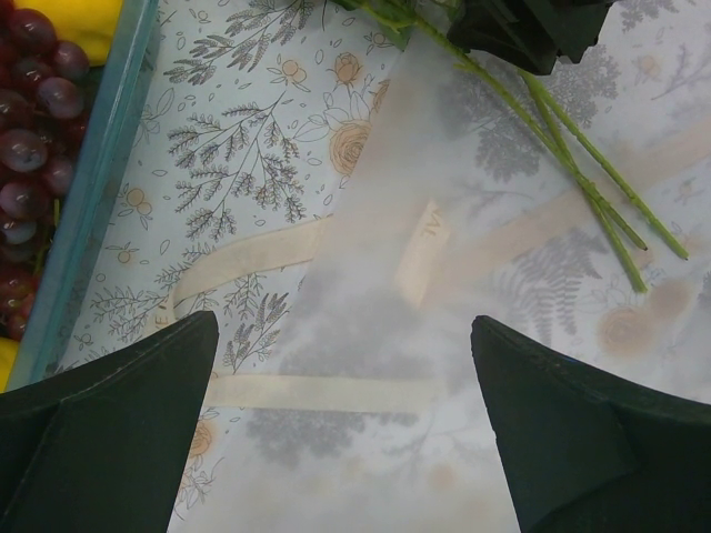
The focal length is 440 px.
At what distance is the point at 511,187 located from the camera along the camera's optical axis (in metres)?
0.308

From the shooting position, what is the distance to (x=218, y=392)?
315 mm

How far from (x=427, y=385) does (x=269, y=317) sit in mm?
125

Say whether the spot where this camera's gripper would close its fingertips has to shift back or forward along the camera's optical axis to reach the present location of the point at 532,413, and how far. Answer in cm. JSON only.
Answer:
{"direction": "back", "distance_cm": 4.8}

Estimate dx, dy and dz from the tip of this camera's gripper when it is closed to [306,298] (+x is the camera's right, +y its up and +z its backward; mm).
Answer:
(-28, -2, -161)

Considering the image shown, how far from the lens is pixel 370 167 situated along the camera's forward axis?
0.303 m

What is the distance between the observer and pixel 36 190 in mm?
216

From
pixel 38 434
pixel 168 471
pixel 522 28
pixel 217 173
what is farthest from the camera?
pixel 217 173

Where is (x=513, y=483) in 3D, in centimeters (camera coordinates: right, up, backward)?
(4.3, -5.5, -11.2)

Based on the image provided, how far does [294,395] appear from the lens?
0.317 metres

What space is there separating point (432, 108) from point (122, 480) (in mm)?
284

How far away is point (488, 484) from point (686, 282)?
0.211 m

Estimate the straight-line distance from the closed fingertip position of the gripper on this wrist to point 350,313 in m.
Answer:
0.163

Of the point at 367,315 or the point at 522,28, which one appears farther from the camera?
the point at 367,315

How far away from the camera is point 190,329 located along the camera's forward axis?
0.126 m

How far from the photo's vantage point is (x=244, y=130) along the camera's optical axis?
0.979 feet

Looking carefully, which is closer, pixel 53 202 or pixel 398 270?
pixel 53 202

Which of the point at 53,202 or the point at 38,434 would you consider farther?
the point at 53,202

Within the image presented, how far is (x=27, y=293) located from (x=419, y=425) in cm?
27.5

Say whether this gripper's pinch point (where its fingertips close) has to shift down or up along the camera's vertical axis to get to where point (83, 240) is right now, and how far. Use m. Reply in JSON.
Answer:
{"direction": "up", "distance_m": 0.034}

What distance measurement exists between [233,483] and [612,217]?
1.109 ft

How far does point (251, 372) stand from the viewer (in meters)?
0.314

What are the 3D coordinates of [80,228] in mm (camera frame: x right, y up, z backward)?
(-135, 21, -219)

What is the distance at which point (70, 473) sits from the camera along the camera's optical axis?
0.235 feet

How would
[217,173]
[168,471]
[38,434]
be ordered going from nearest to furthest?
[38,434] → [168,471] → [217,173]

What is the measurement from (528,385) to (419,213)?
214 millimetres

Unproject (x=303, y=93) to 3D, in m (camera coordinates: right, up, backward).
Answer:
(-0.029, 0.121, -0.297)
